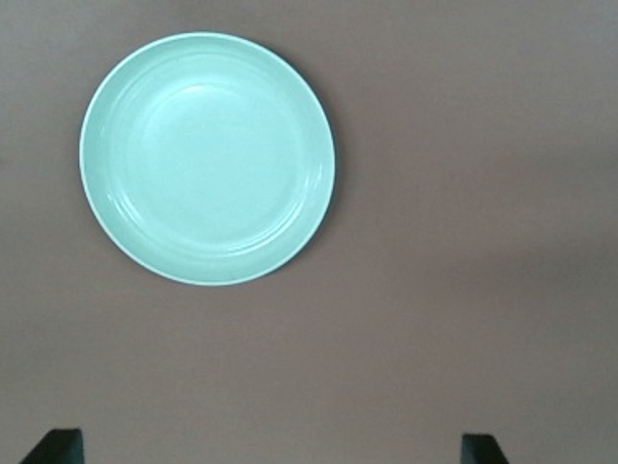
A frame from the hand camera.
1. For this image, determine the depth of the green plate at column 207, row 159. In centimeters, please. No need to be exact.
52
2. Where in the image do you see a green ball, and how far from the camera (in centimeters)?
Not visible
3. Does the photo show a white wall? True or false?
False
